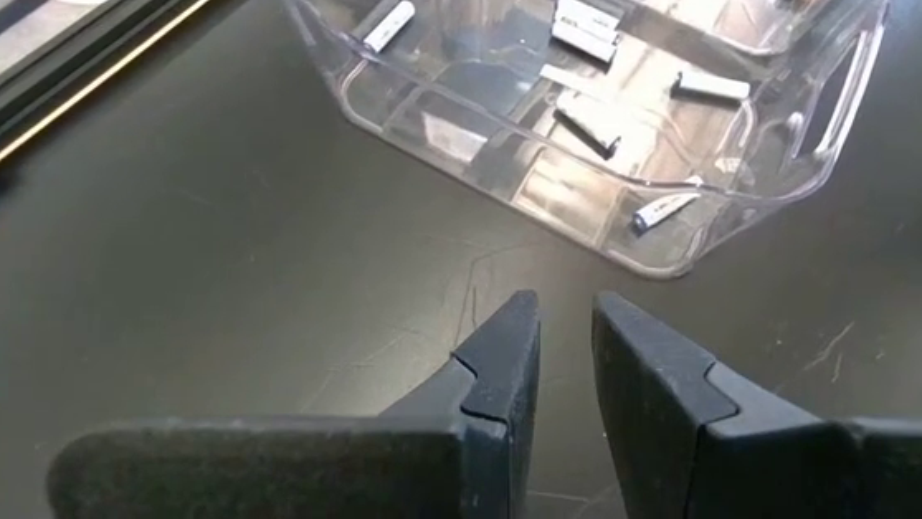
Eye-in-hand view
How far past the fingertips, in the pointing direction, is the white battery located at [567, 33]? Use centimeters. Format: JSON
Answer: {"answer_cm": 25.3}
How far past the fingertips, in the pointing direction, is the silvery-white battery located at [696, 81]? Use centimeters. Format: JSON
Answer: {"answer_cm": 23.4}
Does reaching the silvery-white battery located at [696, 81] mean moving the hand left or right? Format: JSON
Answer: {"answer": "right"}
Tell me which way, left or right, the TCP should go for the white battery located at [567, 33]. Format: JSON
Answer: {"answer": "right"}
